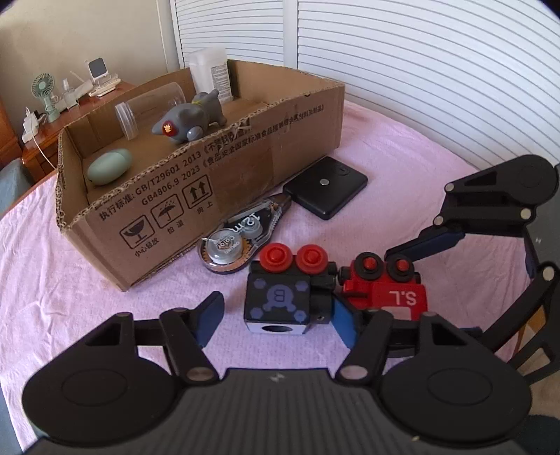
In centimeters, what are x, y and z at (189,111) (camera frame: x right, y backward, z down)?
(-8.3, -21.7, -11.7)

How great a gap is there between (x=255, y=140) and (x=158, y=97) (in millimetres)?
209

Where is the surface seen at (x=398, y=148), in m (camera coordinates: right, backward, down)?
(0.146, -0.276, -0.104)

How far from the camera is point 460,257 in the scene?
0.587ft

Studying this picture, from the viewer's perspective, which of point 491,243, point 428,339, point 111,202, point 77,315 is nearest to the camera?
point 428,339

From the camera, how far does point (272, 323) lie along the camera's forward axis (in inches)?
4.95

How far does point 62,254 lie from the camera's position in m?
0.193

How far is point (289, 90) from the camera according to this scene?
0.867ft

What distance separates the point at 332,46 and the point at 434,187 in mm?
462

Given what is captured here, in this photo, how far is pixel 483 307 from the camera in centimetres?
14.8

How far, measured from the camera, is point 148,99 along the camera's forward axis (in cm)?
27.6

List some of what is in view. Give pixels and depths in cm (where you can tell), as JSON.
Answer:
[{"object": "grey mouse toy", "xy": [189, 119], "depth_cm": 22.1}, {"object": "clear jar", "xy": [151, 109]}, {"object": "correction tape roller", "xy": [242, 238], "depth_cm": 19.4}, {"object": "white bottle", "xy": [210, 77], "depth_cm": 29.1}, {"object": "black toy train car", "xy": [277, 303], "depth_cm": 13.0}, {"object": "cardboard box", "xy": [196, 196], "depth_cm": 16.9}]

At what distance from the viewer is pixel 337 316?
0.401 ft

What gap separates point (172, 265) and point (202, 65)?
26.1 cm

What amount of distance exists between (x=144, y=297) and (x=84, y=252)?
0.058 m

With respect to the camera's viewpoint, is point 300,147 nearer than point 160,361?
No

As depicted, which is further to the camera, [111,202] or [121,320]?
[111,202]

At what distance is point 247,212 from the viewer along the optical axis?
0.203m
